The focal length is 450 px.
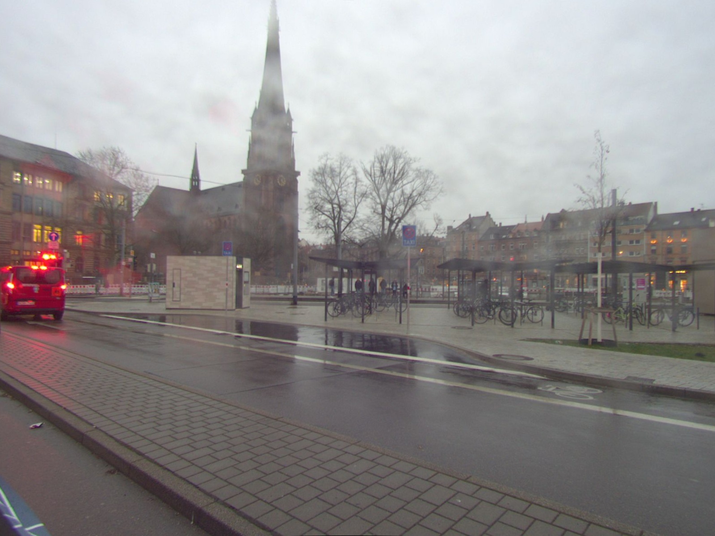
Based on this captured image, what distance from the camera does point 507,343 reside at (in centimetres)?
1207

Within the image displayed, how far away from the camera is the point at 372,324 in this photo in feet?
57.2

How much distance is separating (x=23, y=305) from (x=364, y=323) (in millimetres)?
12505

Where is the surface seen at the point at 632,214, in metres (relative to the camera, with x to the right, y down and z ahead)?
(7.33, -1.40, 11.98)

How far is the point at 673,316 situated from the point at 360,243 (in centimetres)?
4444

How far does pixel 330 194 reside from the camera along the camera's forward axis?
6403 centimetres

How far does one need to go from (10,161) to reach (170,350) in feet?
213

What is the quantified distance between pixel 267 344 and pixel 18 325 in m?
10.2

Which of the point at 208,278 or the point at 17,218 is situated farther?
the point at 17,218

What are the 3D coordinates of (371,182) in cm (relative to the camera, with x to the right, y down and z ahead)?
(203, -1210, 6453)

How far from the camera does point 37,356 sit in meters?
7.83

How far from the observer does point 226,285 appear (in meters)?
23.1

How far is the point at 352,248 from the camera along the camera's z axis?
64176mm

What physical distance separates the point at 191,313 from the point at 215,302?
4.47 feet

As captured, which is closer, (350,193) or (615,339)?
(615,339)

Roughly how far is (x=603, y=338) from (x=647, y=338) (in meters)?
3.25

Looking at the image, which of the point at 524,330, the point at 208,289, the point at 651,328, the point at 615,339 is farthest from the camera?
the point at 208,289

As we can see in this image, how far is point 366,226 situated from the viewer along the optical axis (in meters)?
66.9

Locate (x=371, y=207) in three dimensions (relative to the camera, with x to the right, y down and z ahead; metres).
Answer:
(2.15, -9.00, 67.65)

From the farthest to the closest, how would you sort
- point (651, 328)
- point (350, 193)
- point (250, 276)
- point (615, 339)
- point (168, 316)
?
point (350, 193)
point (250, 276)
point (168, 316)
point (651, 328)
point (615, 339)

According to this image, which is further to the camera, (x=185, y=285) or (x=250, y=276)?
(x=250, y=276)

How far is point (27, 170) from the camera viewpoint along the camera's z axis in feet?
233

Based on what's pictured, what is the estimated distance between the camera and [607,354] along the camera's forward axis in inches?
402
